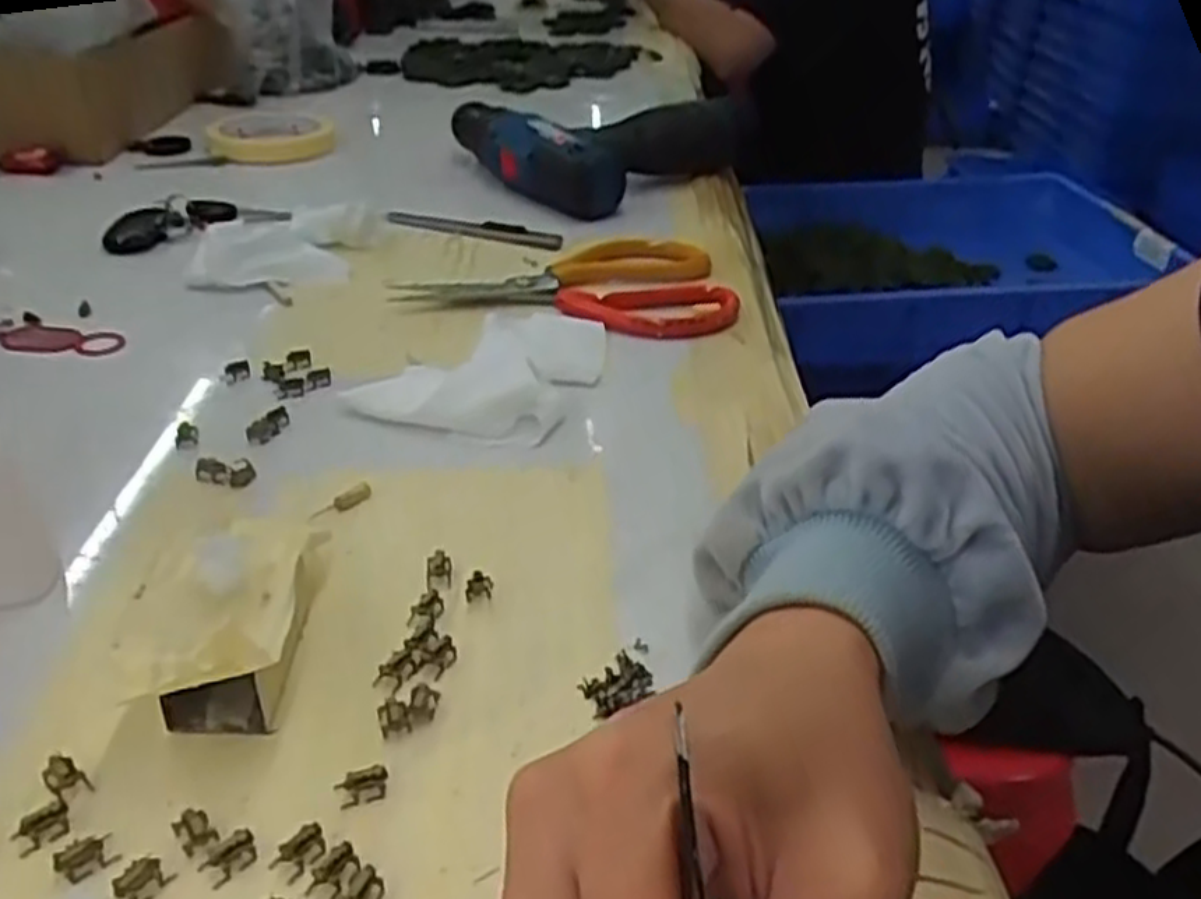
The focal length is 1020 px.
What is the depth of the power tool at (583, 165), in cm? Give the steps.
Opposite edges: (452, 133), (753, 125)
Actual size parallel to the image plane ≈ 23.1 cm
Size in the image = √((753 - 452)² + (133 - 125)²) = 301 px
Depth = focal length · actual size / size in the image = 1020 · 23.1 / 301 = 78.3 cm
